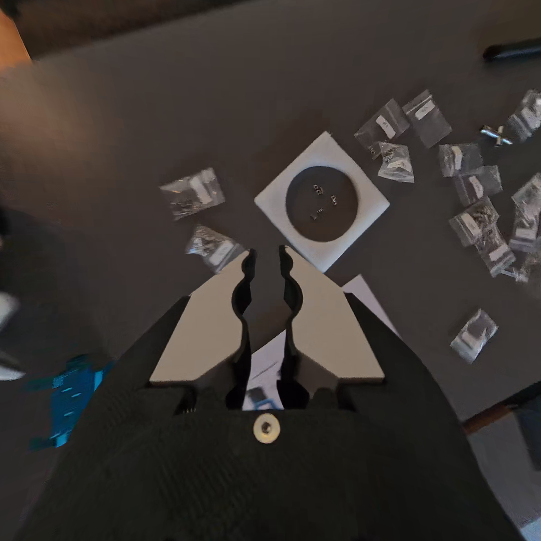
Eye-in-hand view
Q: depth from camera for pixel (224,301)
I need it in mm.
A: About 92 mm
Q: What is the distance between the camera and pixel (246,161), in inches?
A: About 10.4 in
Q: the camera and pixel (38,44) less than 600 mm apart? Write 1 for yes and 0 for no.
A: 0
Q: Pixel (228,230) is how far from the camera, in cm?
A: About 26.2 cm
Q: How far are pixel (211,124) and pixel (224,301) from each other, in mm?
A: About 250 mm
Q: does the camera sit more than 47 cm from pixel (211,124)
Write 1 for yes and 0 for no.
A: 0
